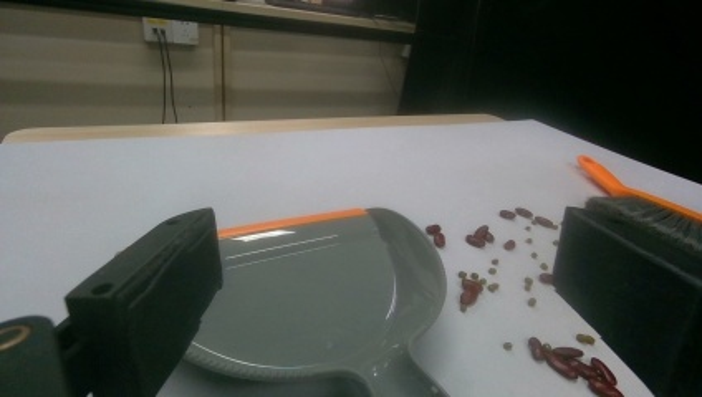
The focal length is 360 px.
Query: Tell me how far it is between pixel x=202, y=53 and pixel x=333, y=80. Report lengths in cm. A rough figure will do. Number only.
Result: 57
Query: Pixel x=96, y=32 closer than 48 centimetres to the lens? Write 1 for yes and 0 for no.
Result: 0
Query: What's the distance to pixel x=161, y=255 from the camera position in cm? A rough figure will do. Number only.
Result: 7
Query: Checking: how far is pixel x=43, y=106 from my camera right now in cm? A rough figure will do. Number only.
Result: 111
